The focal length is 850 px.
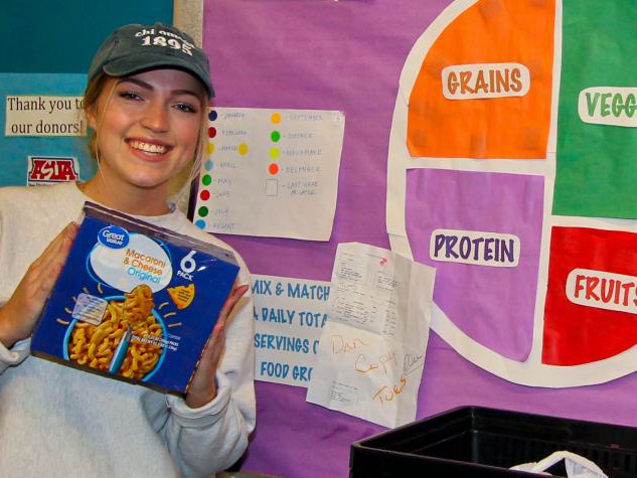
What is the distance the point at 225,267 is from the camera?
1.16 meters

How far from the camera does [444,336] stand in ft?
4.87

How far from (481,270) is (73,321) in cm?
70

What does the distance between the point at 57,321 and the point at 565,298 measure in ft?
2.62

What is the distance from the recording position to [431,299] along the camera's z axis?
4.89 feet

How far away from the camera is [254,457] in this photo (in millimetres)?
1664

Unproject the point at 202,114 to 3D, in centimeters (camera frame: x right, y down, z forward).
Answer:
(-19, -21, 140)

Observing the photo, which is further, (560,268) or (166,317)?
(560,268)

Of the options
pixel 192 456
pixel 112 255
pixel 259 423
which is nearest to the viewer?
pixel 112 255

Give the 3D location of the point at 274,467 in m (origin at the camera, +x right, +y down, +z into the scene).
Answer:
(-0.09, 0.44, 1.64)

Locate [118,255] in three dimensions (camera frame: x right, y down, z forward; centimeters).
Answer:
(-26, 2, 111)

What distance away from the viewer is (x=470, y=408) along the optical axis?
1.36 meters

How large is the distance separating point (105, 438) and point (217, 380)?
19 centimetres

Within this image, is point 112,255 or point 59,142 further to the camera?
point 59,142

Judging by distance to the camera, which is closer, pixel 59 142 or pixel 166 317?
pixel 166 317

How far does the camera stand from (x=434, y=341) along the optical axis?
4.90 ft

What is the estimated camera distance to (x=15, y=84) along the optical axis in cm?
196

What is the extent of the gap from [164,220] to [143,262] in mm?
294

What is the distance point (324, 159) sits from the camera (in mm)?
1599

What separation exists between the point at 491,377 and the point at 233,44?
82cm

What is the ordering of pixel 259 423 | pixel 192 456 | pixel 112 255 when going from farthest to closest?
1. pixel 259 423
2. pixel 192 456
3. pixel 112 255

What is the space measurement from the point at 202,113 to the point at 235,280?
314 millimetres

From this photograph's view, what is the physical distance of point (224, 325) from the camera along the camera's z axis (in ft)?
4.15
